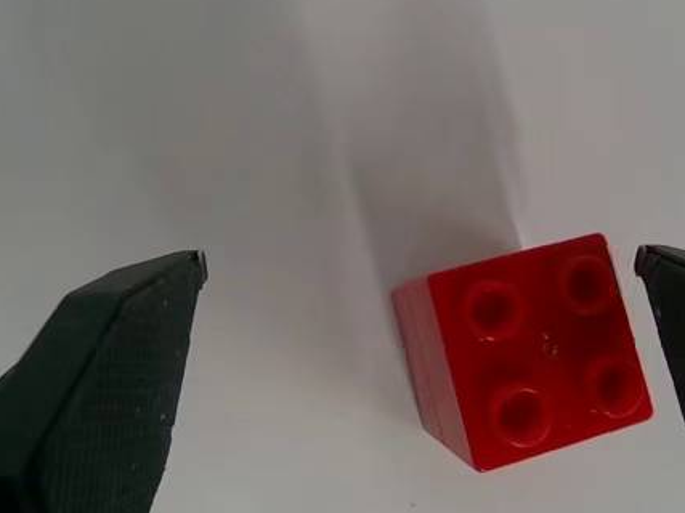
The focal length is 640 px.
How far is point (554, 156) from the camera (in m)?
0.142
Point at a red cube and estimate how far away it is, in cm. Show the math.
Location: (531, 347)
Edges: (494, 259), (548, 452)
Apparent span = sqrt((548 - 494)**2 + (452 - 259)**2) = 200 px
Physical span ~ 3.1 cm
Distance from the camera = focal length * physical span / apparent span = 640 * 3.1 / 200 = 9.9 cm
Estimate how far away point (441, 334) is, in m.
0.100
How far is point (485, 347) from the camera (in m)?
0.100
